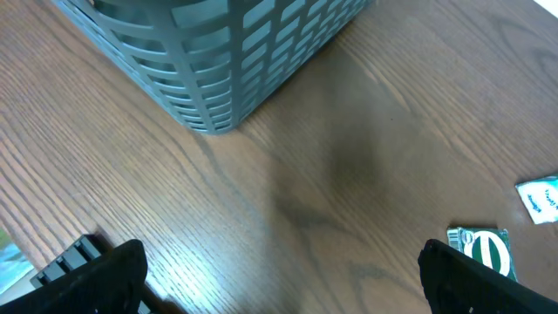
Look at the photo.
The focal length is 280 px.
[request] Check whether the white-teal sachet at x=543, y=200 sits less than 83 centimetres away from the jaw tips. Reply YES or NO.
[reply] YES
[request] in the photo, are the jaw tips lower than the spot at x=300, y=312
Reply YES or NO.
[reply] NO
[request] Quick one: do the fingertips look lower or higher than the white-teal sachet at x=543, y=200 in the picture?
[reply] lower
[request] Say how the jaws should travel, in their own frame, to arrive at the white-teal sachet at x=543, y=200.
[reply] right 33.1 centimetres, down 13.1 centimetres, forward 22.4 centimetres
